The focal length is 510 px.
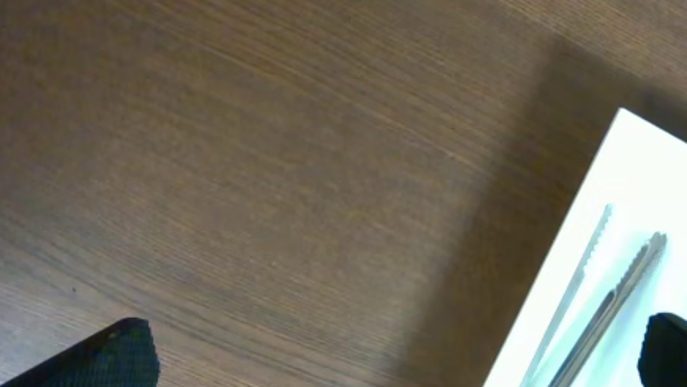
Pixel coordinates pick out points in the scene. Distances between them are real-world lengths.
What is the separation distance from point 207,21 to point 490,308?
0.251 metres

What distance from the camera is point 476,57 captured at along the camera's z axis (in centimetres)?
31.4

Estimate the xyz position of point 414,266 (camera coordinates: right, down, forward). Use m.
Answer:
(0.046, 0.046, 0.325)

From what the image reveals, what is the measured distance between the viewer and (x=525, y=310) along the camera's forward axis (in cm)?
27.6

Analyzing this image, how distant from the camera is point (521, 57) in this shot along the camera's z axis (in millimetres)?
314

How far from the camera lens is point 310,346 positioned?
0.329m

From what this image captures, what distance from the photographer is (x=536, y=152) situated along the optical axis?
1.044 ft

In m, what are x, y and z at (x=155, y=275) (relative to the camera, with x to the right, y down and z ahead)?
(-0.112, 0.049, 0.326)

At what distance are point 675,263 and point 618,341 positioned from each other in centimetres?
6.4

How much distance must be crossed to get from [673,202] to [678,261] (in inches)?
1.73

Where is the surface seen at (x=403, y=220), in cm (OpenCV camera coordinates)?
(3.8, 1.7, 32.2)

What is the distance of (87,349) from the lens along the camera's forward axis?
85mm

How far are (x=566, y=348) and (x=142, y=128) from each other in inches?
11.76

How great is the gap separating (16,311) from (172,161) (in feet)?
0.414

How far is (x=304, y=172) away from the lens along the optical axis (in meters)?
0.321

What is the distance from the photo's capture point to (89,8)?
315 mm

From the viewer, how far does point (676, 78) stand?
314 mm

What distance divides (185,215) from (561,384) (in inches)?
10.27
